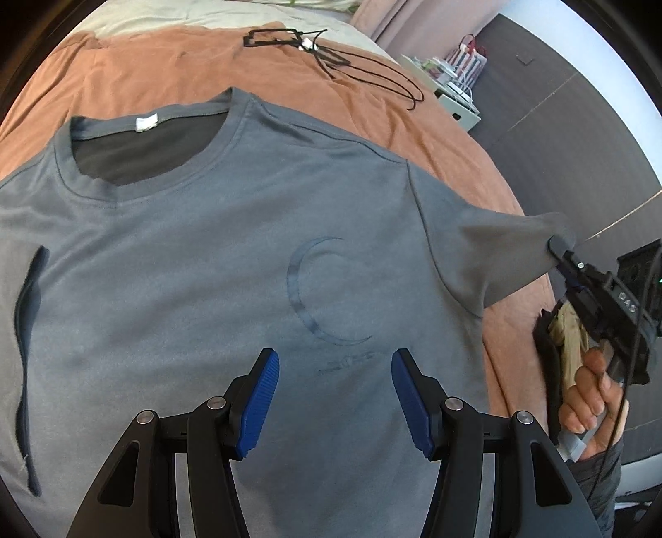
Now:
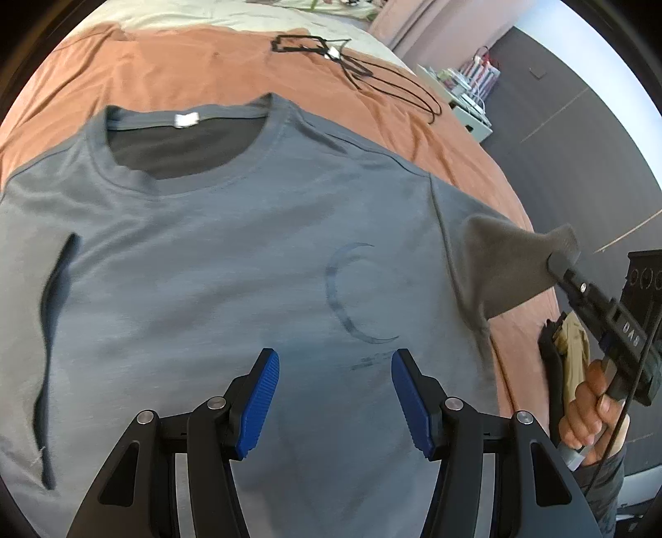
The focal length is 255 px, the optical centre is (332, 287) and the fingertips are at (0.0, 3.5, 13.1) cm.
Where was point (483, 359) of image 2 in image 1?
[472, 356]
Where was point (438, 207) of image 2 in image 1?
[417, 195]
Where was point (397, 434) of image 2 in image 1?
[378, 437]
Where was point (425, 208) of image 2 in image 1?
[402, 196]
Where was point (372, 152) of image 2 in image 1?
[342, 140]
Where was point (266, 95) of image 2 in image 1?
[227, 90]
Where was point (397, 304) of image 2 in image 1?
[370, 301]
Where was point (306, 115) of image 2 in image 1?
[270, 106]
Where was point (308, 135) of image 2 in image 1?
[271, 127]
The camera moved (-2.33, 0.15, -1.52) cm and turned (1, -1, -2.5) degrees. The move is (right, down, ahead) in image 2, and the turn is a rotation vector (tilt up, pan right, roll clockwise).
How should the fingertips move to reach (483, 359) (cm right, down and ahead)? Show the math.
Same point in image 1: (472, 356)
Lens distortion: too large to triangulate
Depth by eye ~ 23.1 cm
Right of the camera ~ 16.3 cm
Down from the camera ~ 7.8 cm
Offset = (right, down, depth) - fingertips = (16.3, 7.8, 23.1) - (0.0, 3.5, 13.1) = (16.3, 4.3, 10.0) cm
Between the fingers? no
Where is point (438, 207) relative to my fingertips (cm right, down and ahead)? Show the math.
Same point in image 1: (417, 195)
Lens distortion: too large to triangulate
Depth by eye ~ 27.2 cm
Right of the camera ~ 12.6 cm
Down from the camera ~ -9.3 cm
Offset = (right, down, depth) - fingertips = (12.6, -9.3, 27.2) - (0.0, 3.5, 13.1) = (12.6, -12.8, 14.1) cm
Between the fingers? no
